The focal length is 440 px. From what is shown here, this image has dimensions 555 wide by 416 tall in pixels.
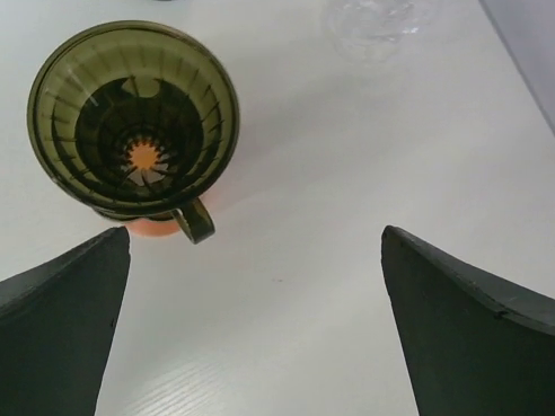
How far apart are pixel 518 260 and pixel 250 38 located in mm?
383

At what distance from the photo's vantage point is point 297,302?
431 mm

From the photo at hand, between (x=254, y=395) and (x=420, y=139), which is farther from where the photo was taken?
(x=420, y=139)

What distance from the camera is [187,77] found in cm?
24.8

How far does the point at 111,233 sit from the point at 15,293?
0.160 feet

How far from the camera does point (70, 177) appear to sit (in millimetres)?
212

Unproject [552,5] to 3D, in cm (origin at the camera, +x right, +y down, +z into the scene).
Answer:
(31.1, -23.0, 49.8)

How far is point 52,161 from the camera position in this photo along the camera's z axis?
208 millimetres

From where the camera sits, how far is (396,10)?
51.9 cm

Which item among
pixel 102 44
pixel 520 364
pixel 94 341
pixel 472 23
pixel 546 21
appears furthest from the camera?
pixel 472 23

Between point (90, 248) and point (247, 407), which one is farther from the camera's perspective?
point (247, 407)

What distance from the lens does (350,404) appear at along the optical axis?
427 millimetres

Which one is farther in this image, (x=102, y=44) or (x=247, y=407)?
(x=247, y=407)

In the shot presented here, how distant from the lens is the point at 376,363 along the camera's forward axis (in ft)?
1.45

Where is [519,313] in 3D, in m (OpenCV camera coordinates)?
(0.041, 0.018, 0.078)

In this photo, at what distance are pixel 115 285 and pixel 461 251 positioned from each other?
1.411 feet

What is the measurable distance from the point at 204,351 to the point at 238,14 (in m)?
0.35

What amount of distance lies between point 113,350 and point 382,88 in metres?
0.39

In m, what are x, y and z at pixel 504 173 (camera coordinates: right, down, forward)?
(0.262, -0.041, 0.517)

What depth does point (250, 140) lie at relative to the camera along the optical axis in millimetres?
447

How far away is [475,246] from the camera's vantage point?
49.0 centimetres

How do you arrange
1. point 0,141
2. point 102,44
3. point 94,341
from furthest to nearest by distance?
point 0,141
point 102,44
point 94,341

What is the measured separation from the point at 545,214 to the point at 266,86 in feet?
1.16
